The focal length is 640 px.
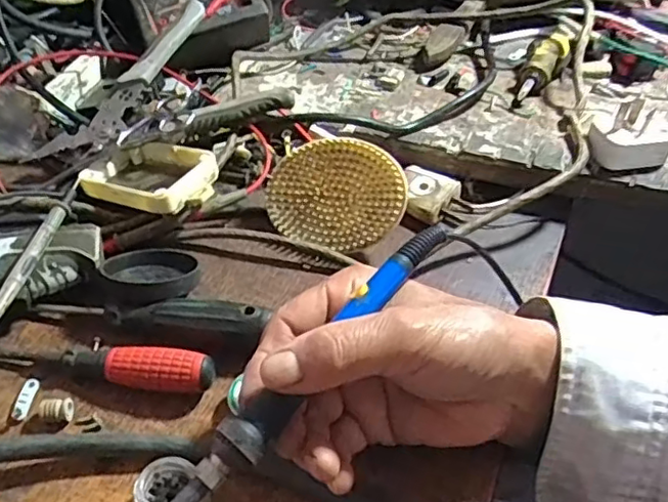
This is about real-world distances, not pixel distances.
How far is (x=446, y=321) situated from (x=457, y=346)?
13 millimetres

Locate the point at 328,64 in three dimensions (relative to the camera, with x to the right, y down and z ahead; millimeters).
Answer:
(-6, -166, 575)

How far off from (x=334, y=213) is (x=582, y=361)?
0.618ft

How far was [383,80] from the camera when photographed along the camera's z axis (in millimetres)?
545

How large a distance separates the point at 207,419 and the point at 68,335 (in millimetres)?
108

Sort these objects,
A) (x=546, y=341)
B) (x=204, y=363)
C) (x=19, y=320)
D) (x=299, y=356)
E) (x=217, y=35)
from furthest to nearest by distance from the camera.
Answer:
(x=217, y=35) → (x=19, y=320) → (x=204, y=363) → (x=546, y=341) → (x=299, y=356)

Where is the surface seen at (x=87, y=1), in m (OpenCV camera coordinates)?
(-0.223, -0.225, 0.559)

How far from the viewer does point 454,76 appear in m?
0.55

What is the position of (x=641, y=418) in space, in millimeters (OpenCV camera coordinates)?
(134, 74, 298)

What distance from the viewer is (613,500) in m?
0.31

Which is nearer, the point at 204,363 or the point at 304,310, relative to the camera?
the point at 304,310

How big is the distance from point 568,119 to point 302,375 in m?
0.34

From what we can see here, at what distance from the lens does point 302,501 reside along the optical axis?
299mm

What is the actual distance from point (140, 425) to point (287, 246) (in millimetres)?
155

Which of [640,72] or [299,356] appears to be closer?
[299,356]

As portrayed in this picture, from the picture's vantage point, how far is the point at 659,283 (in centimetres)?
48.2

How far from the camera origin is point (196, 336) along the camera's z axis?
0.35 meters

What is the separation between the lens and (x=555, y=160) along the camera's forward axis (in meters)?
0.47

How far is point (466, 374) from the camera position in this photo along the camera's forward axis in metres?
0.28

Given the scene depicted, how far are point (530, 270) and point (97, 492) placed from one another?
0.29m

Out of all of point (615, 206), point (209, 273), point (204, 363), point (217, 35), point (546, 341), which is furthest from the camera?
point (217, 35)

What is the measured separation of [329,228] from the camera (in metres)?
0.43

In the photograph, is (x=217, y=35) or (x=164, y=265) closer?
(x=164, y=265)
